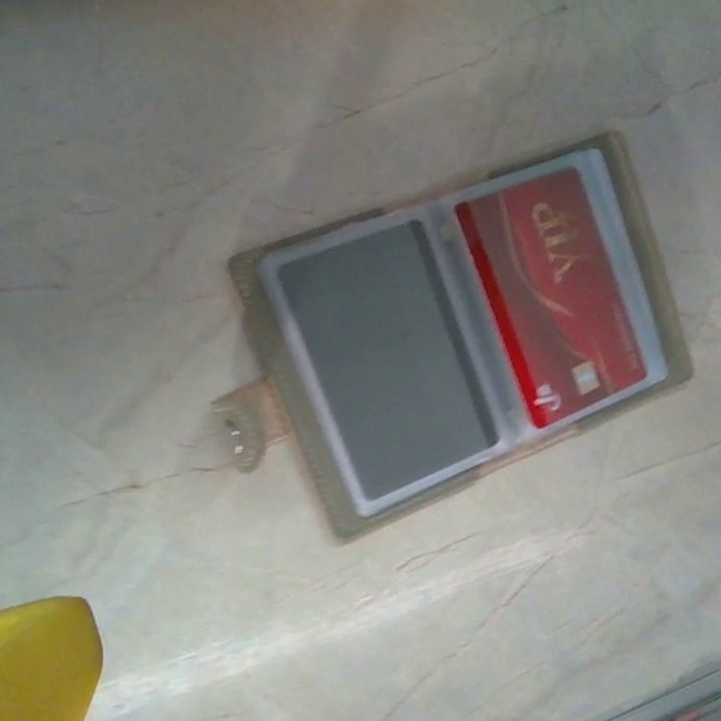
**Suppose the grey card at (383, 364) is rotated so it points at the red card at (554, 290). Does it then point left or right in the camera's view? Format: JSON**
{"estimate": "right"}

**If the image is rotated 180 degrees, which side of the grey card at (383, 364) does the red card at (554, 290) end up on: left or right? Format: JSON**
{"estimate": "left"}

